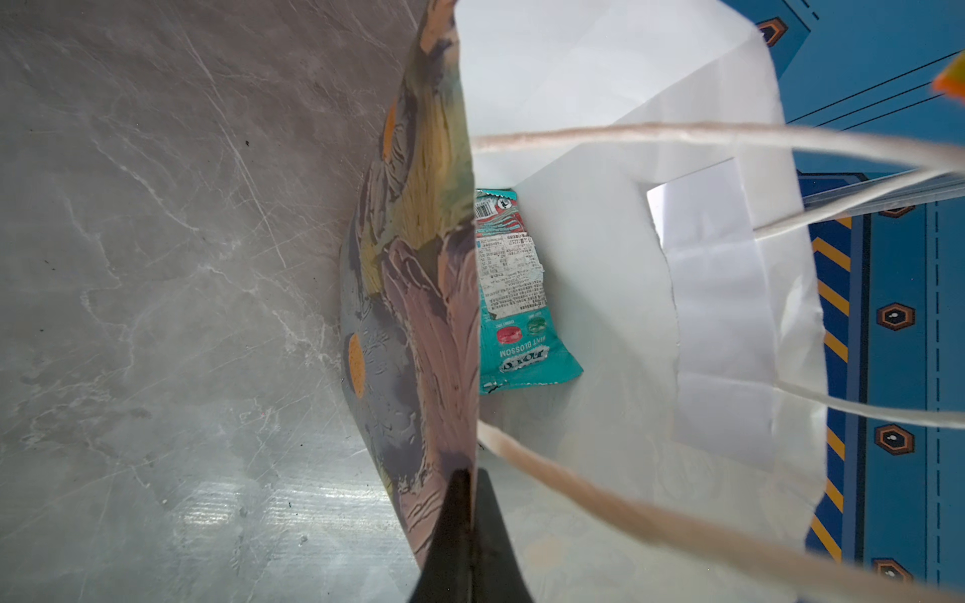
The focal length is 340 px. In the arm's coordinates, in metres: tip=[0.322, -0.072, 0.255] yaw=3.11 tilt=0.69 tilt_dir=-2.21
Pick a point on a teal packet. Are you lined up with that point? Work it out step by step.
Teal packet: pixel (524, 357)
Going straight down, the gripper lands at: (360, 376)
Gap right in the image ~ 0.098 m
Gap up in the image ~ 0.022 m
Image right, in the arm's axes = (cos(yaw), sin(yaw)) = (cos(3.11), sin(3.11)) = (-1.000, 0.032)
Image up, in the arm's axes = (-sin(yaw), cos(yaw)) = (-0.032, -1.000)
Move = gap right * image right + gap up * image up = 0.098 * (-1.000, 0.032) + 0.022 * (-0.032, -1.000) = (-0.099, -0.019) m
Goal = tip + move = (0.322, -0.072) + (-0.099, -0.019) = (0.223, -0.091) m
Distance to move = sqrt((-0.099)**2 + (-0.019)**2) = 0.101 m
Lined up (within 0.02 m)? 0.101 >= 0.02, so no
